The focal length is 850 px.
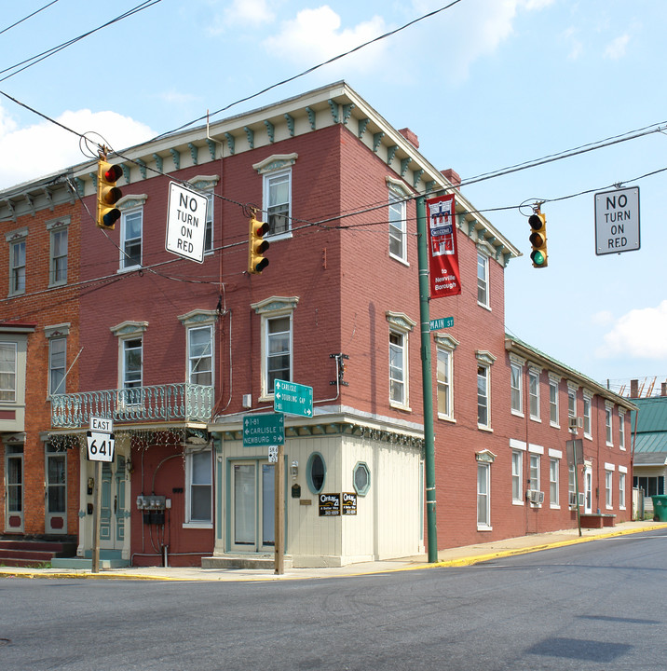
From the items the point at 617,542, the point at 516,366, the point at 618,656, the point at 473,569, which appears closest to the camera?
the point at 618,656

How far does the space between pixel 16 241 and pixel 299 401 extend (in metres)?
14.2

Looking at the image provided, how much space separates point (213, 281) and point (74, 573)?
793 cm

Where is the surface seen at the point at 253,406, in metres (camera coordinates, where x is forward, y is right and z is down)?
(21.02, -1.97, 1.77)

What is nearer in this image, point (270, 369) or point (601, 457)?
point (270, 369)

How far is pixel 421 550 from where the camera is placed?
2270cm

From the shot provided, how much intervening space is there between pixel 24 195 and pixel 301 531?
1421 cm

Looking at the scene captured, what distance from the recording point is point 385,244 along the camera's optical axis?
22406mm

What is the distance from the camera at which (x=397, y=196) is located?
23.5 meters

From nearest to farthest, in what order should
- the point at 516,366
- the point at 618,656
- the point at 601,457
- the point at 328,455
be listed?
the point at 618,656 < the point at 328,455 < the point at 516,366 < the point at 601,457

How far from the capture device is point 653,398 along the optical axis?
5834 centimetres

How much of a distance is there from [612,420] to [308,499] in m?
26.3

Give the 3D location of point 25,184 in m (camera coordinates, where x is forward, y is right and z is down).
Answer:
(26.67, -9.68, -4.76)

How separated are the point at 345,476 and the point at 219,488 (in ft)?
12.2

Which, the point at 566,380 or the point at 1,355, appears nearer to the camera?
the point at 1,355

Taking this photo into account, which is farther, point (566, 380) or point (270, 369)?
point (566, 380)

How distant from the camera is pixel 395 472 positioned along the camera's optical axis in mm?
21703

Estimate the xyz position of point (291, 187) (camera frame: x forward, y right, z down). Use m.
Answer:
(21.42, -1.07, -3.73)

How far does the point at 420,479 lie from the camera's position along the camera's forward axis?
22.9 meters

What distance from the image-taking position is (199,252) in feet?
51.3

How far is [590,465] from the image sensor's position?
37.4 metres

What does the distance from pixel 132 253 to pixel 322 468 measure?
899 cm

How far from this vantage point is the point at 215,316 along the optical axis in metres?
22.0
